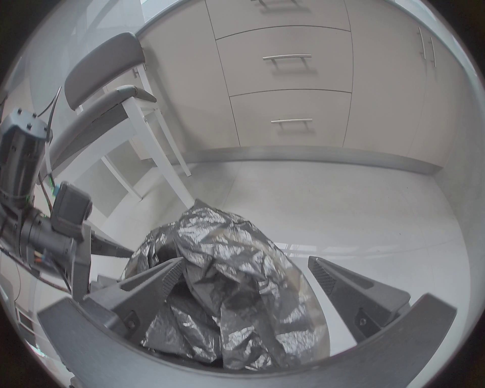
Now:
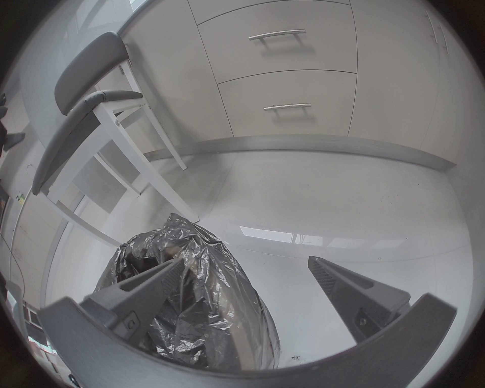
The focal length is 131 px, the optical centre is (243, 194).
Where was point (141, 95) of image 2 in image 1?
[155, 100]
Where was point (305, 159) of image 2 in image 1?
[305, 168]
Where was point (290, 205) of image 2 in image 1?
[295, 208]
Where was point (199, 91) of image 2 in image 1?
[211, 102]
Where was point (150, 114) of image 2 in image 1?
[161, 119]
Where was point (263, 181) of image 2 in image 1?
[268, 187]
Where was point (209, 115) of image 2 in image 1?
[218, 124]
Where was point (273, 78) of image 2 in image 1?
[280, 95]
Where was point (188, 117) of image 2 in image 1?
[197, 126]
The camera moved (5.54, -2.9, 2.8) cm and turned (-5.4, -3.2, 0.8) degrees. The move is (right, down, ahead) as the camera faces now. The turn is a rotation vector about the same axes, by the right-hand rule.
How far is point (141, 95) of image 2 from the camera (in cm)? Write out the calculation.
Match in image 1: (155, 100)
Lens distortion: too large to triangulate
Depth ≈ 33.5 cm
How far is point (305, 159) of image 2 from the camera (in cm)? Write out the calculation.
Match in image 1: (305, 168)
Lens distortion: too large to triangulate
Depth ≈ 51.3 cm
